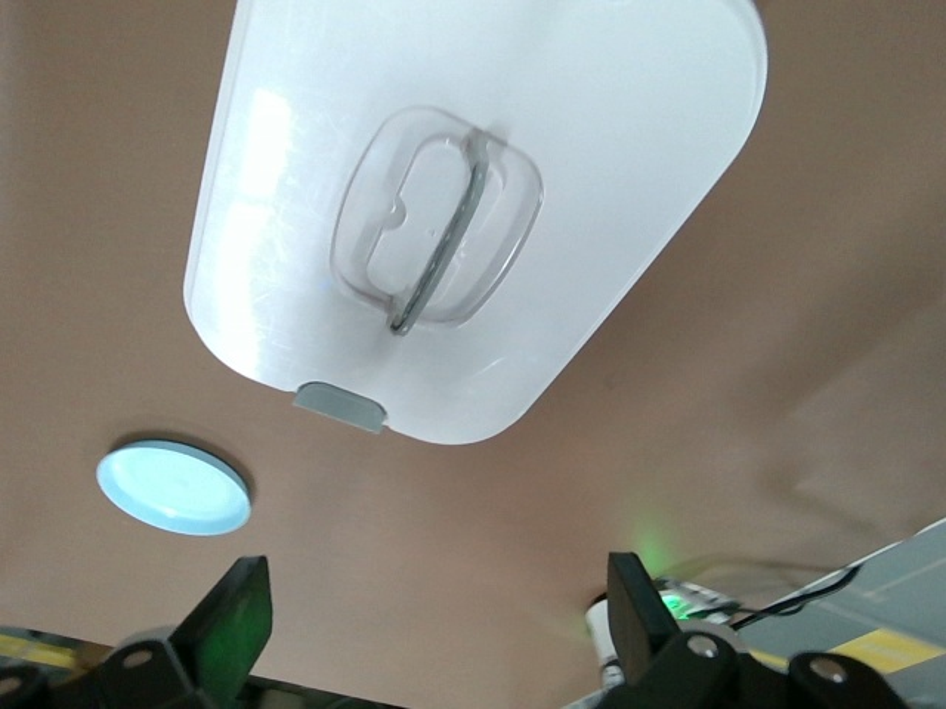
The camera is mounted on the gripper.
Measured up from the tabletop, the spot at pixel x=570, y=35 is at 16 cm.
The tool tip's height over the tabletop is 35 cm.
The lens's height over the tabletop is 43 cm.
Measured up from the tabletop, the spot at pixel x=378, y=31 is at 15 cm.
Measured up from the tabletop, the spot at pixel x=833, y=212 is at 0 cm.
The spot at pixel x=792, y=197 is 0 cm above the tabletop.
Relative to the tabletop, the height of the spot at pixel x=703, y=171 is 15 cm.
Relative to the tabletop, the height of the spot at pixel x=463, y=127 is 15 cm.
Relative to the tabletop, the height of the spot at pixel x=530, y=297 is 15 cm.
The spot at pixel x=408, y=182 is 15 cm above the tabletop.
